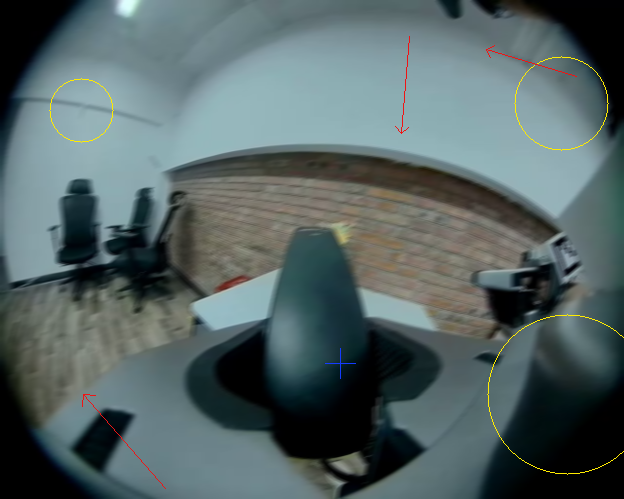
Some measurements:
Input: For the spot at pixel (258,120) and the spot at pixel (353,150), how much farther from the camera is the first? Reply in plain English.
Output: Along the optical axis, the spot at pixel (258,120) is offset behind the spot at pixel (353,150) by 10.6 centimeters.
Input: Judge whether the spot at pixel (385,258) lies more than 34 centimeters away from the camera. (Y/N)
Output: Y
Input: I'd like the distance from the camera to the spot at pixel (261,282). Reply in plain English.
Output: The distance between the lens and the spot at pixel (261,282) is 59.8 centimeters.
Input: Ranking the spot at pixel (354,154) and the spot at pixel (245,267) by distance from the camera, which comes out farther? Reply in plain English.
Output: As for the spot at pixel (354,154) and the spot at pixel (245,267), the farther away is the spot at pixel (245,267).
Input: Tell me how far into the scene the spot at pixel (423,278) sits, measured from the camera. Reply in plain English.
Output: The spot at pixel (423,278) lies at roughly 62.4 centimeters from the camera.
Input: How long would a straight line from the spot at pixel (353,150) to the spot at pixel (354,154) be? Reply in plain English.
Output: The real-world distance between the spot at pixel (353,150) and the spot at pixel (354,154) is approximately 8.5 centimeters.
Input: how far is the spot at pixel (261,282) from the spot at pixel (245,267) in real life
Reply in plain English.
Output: As the crow flies, the spot at pixel (245,267) to the spot at pixel (261,282) is 51.6 centimeters.
